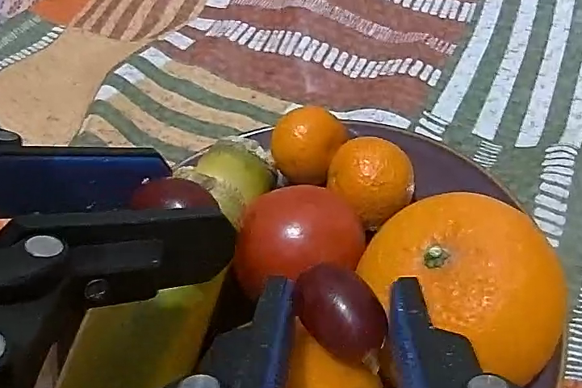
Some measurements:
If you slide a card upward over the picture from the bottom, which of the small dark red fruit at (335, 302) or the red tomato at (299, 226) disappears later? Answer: The red tomato.
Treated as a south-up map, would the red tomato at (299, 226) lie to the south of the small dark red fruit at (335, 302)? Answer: Yes.
